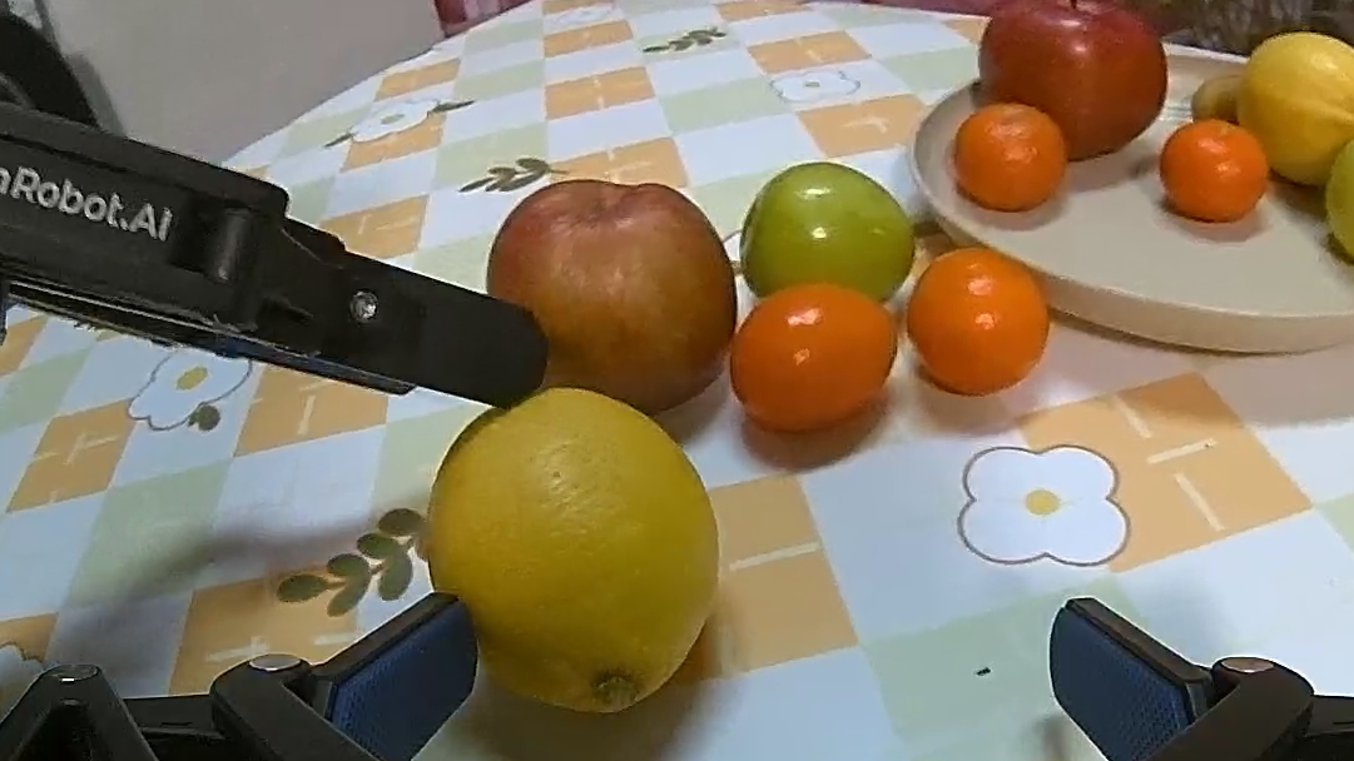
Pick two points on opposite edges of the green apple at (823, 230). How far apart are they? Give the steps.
Real size ≈ 4.7 cm
Endpoints: (743, 227), (914, 234)
Size in the image = √((914 - 743)² + (234 - 227)²) = 171 px
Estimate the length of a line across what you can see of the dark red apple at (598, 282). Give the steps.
Real size ≈ 6.5 cm
Endpoints: (491, 252), (736, 322)
Size in the image = √((736 - 491)² + (322 - 252)²) = 255 px
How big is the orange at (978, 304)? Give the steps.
Real size ≈ 3.7 cm
Endpoints: (978, 248), (978, 394)
Size in the image = 394 - 248 = 146 px
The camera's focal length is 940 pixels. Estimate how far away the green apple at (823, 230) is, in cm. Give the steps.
Depth = focal length · real size / size in the image = 940 · 4.7 / 171 = 25.8 cm
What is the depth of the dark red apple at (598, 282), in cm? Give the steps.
Depth = focal length · real size / size in the image = 940 · 6.5 / 255 = 24.0 cm
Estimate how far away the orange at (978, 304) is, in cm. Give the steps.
Depth = focal length · real size / size in the image = 940 · 3.7 / 146 = 23.8 cm
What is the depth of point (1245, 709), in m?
0.079
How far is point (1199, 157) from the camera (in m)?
0.273
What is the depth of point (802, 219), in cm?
24.9
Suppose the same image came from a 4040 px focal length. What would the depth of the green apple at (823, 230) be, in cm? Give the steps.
Depth = focal length · real size / size in the image = 4040 · 4.7 / 171 = 111.0 cm
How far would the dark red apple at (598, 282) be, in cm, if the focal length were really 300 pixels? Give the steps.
Depth = focal length · real size / size in the image = 300 · 6.5 / 255 = 7.6 cm
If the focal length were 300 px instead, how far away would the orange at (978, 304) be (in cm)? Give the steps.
Depth = focal length · real size / size in the image = 300 · 3.7 / 146 = 7.6 cm
